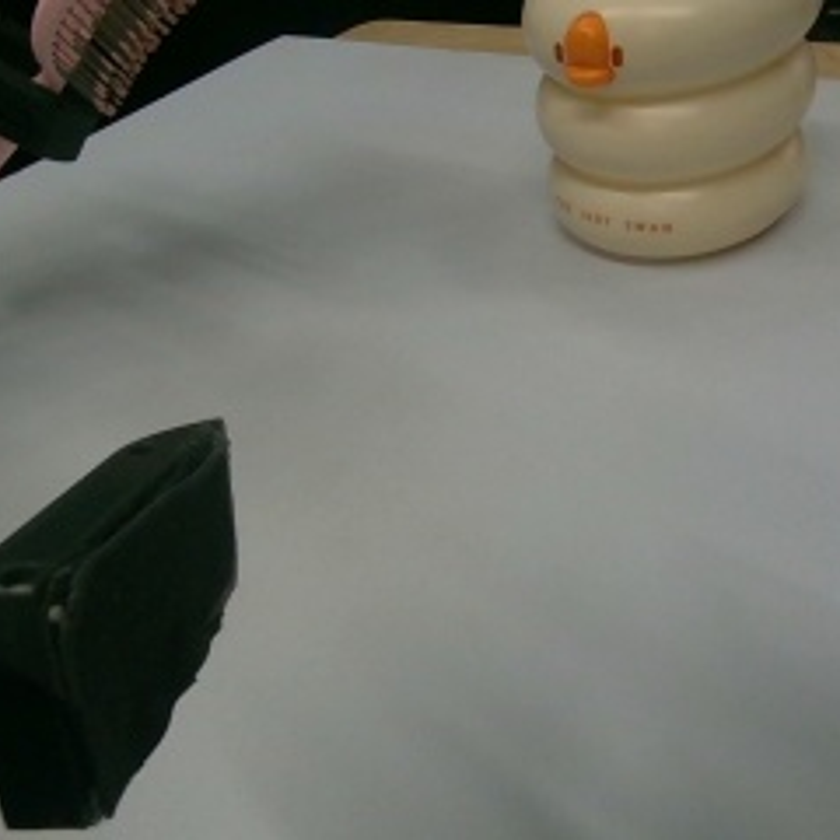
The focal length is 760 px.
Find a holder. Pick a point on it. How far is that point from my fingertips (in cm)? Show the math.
Where the fingertips would meet: at (537, 463), depth ~ 11.2 cm
Holder: at (673, 134), depth ~ 25.3 cm
Forward = object depth - fingertip depth = 25.3 - 11.2 = 14.1 cm
Right of the fingertips ~ 5.6 cm
Down from the fingertips ~ -10.1 cm
Distance = sqrt(forward**2 + right**2 + down**2) = sqrt(14.1**2 + 5.6**2 + (-10.1)**2) = 18.2 cm
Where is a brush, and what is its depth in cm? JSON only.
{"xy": [96, 43], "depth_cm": 24.9}
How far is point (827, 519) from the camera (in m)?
0.197
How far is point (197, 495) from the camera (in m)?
0.080
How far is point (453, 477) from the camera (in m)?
0.235
